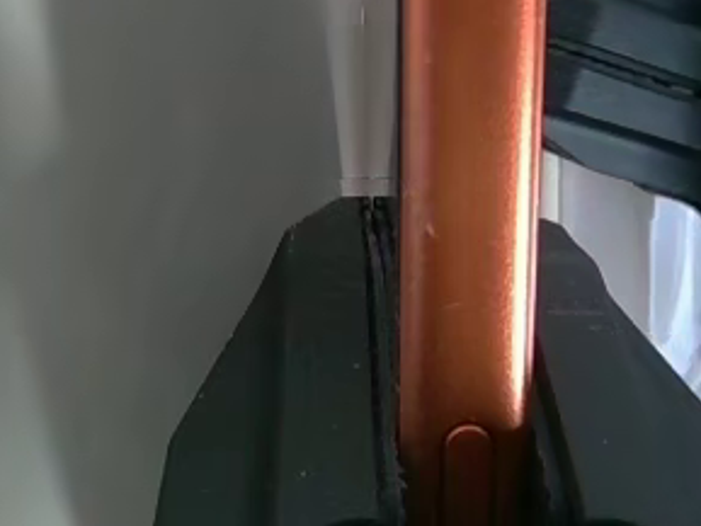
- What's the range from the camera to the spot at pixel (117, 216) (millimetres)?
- 93 mm
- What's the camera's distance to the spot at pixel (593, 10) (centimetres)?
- 12.7 cm
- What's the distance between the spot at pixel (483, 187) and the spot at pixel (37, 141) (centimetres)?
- 4.4 cm
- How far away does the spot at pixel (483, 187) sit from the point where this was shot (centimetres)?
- 6.2 cm
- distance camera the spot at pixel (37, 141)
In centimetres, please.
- 8.5 cm
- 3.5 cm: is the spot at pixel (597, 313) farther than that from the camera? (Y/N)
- Y
